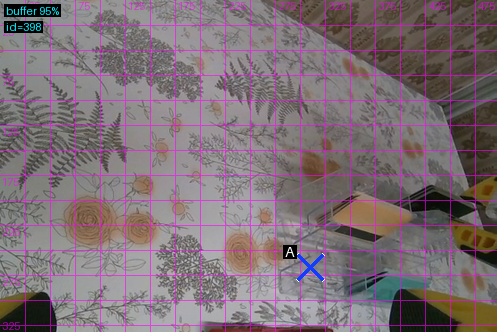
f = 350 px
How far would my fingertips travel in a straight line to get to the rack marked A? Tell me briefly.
30.2 centimeters from the fingertips.
